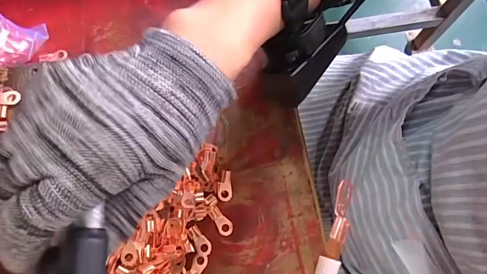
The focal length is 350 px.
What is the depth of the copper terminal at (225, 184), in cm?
29.1
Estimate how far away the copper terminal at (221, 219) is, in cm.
28.5
